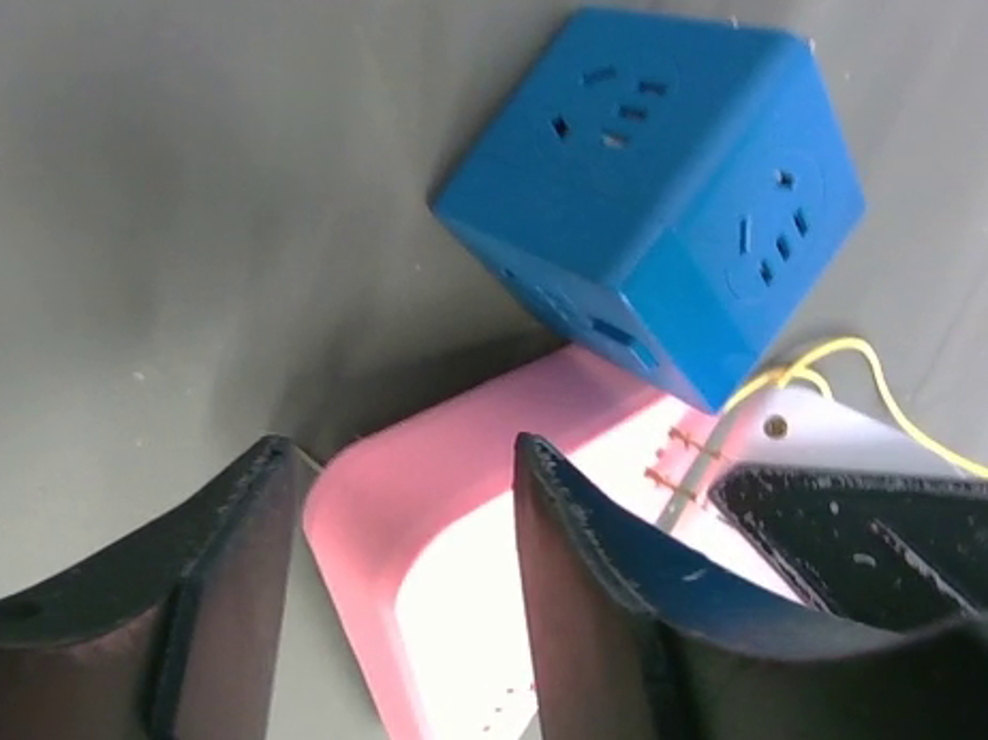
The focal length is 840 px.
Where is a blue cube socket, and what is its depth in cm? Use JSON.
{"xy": [657, 191], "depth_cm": 14.9}
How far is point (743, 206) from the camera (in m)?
0.15
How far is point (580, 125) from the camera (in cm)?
16.8
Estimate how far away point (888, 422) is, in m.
0.39
